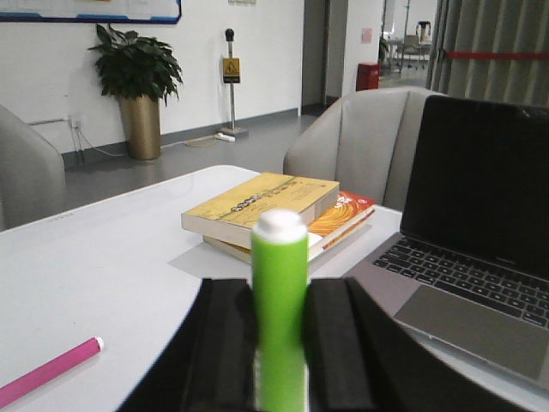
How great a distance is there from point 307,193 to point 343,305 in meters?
0.53

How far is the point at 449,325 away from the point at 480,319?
39mm

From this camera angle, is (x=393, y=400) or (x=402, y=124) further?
(x=402, y=124)

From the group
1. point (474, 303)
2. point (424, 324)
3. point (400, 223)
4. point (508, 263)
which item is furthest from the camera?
point (400, 223)

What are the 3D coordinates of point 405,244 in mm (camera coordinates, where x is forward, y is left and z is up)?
(614, -194, -70)

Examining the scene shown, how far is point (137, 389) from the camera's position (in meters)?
0.07

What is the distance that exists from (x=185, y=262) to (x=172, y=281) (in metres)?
0.05

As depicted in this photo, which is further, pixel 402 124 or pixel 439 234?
pixel 402 124

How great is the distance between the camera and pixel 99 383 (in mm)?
379

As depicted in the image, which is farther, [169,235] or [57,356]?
[169,235]

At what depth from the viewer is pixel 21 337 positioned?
17.01 inches

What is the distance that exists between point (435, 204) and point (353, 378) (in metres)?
0.57

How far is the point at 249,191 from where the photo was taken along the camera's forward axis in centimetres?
64.9

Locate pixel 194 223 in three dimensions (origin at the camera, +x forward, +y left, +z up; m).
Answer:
(0.575, 0.105, -0.037)

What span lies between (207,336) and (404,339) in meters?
0.04

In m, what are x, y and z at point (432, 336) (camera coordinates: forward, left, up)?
(0.431, -0.163, -0.141)

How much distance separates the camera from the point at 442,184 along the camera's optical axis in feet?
1.98

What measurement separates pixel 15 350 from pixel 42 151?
670 millimetres

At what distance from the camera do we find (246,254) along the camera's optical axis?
1.859 feet

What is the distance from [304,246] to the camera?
10.4cm

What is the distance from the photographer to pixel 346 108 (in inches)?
42.26

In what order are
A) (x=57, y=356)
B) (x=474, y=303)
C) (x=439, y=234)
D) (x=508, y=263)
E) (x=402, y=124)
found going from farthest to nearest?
(x=402, y=124) > (x=439, y=234) > (x=508, y=263) > (x=474, y=303) > (x=57, y=356)

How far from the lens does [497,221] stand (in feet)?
1.86
